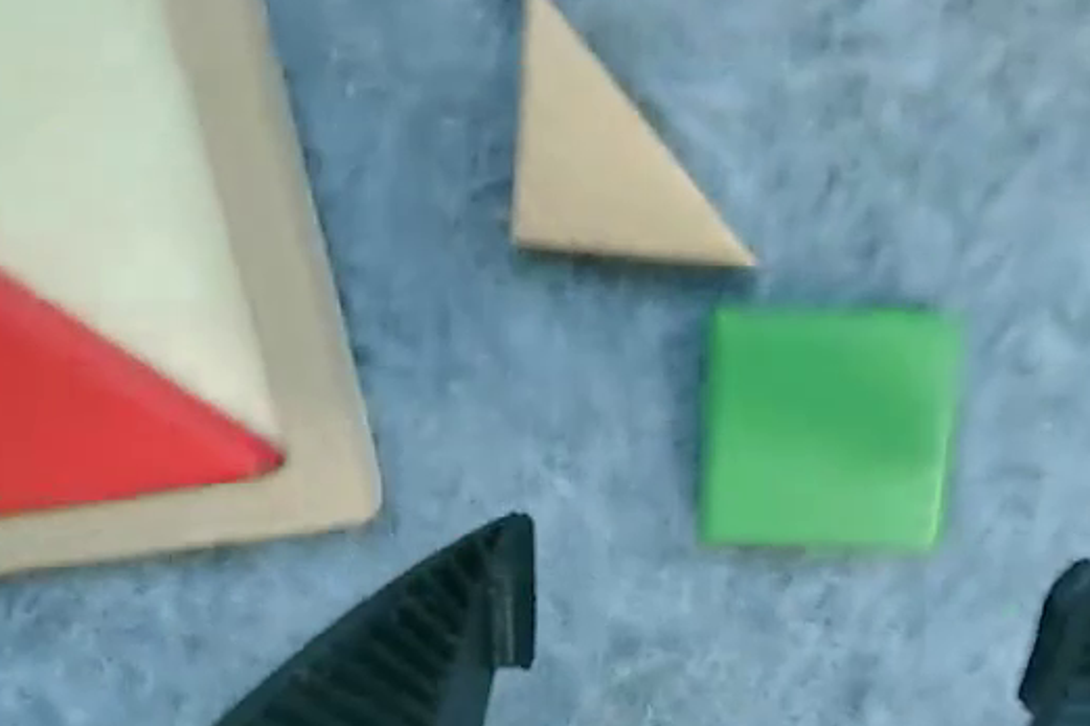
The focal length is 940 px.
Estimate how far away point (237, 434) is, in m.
0.143
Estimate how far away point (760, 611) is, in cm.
15.4
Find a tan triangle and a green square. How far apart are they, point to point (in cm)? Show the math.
Tan triangle: pixel (603, 178), depth: about 12.7 cm
Green square: pixel (827, 425), depth: about 13.4 cm
Gap across the image: about 4.7 cm
Depth gap = 13.4 - 12.7 = 0.7 cm
Straight-line distance = sqrt(gap across the image^2 + depth gap^2) = sqrt(4.7^2 + 0.7^2) = 4.8 cm
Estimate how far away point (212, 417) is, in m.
0.143
